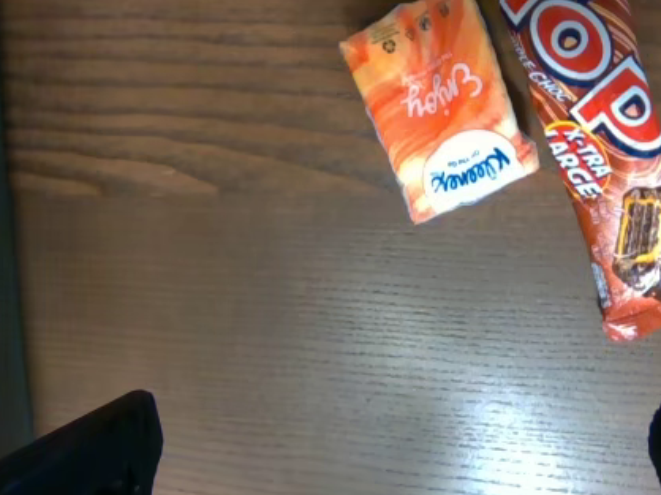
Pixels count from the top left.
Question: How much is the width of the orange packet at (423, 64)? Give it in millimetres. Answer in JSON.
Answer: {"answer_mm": 47}

